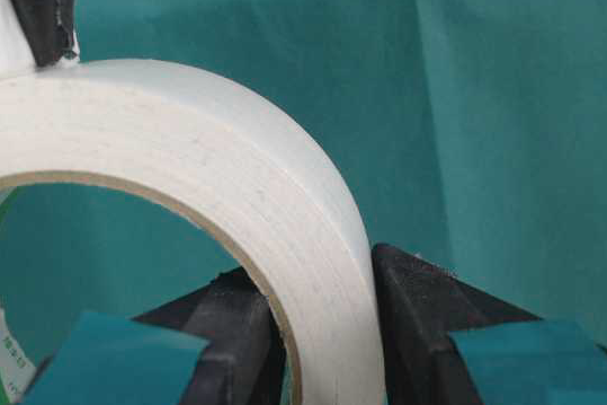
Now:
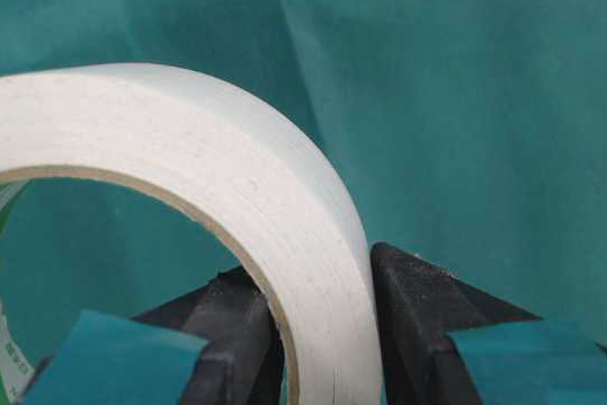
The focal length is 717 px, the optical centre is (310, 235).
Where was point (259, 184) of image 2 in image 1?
moved
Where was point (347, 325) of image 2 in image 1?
moved
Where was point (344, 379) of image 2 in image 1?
moved
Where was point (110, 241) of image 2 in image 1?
hidden
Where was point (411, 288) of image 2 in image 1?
on the gripper
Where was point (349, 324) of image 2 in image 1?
moved
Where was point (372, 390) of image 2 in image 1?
moved
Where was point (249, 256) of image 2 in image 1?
moved
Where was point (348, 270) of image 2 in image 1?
moved
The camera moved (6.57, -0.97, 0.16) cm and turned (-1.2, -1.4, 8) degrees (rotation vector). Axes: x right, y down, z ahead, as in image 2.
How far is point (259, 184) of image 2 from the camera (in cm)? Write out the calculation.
Match in image 1: it moved, so can't triangulate
Depth by eye: about 11.2 cm
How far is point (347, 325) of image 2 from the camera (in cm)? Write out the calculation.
Match in image 1: it moved, so can't triangulate
Depth by eye: about 11.9 cm
